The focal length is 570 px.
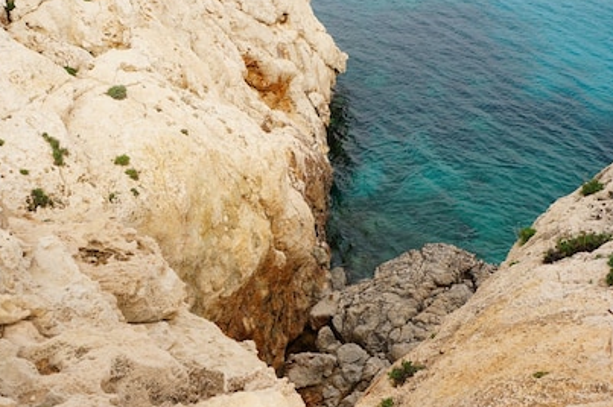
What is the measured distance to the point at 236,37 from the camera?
168 feet

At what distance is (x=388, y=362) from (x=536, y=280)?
43.9 ft

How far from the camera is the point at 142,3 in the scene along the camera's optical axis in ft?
116

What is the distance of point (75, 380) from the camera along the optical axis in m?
12.3

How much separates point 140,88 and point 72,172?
659cm

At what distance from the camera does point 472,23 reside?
80649 mm

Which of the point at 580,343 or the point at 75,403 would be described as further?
the point at 580,343

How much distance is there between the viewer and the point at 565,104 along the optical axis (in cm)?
6436

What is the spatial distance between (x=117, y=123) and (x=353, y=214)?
1038 inches

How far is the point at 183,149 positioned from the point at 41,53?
29.0ft

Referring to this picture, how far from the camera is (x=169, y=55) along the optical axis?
3363 cm

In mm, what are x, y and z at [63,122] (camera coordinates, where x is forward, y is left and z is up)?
(25633, 10949, 3649)

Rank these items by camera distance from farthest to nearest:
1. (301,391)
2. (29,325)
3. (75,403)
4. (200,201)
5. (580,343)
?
(301,391) → (200,201) → (580,343) → (29,325) → (75,403)

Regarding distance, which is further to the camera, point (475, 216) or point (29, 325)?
point (475, 216)

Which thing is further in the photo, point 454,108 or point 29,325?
point 454,108

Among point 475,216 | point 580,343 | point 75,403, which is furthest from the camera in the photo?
point 475,216

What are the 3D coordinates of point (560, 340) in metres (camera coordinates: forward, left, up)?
(19.25, -8.71, -4.72)

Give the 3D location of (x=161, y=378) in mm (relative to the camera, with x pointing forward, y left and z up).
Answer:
(13662, 3517, -4282)

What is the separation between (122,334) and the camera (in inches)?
592

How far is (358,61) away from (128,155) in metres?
49.8

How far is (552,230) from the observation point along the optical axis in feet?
91.3

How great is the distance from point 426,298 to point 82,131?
78.0ft

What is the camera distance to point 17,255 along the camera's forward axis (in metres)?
16.0
